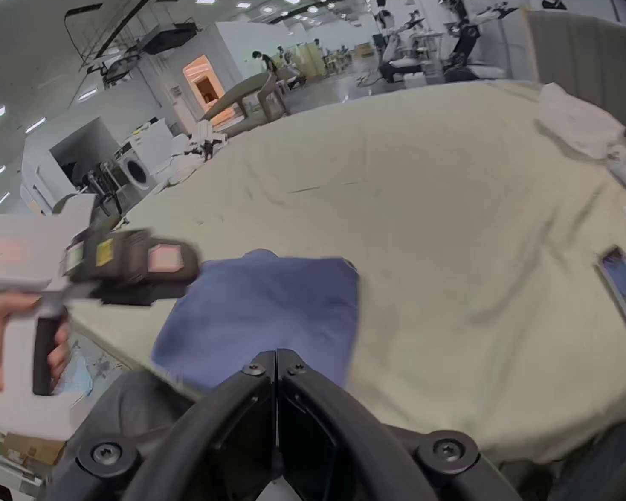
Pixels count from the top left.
the spot at (161, 205)/the spot at (204, 219) closer to camera	the spot at (204, 219)
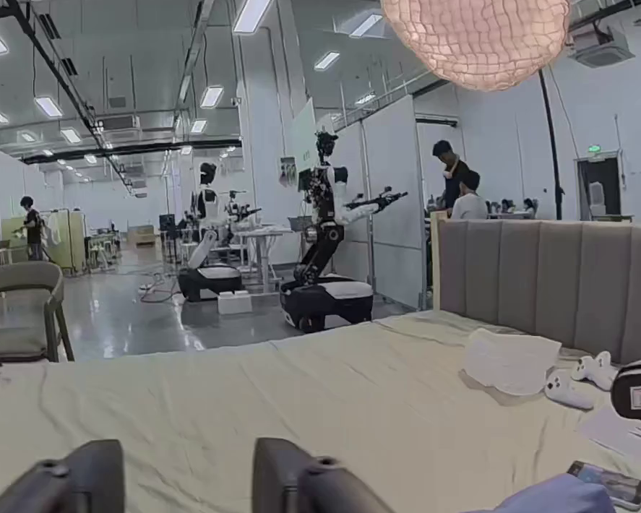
the spot at (187, 487)/the spot at (453, 373) closer to camera	the spot at (187, 487)
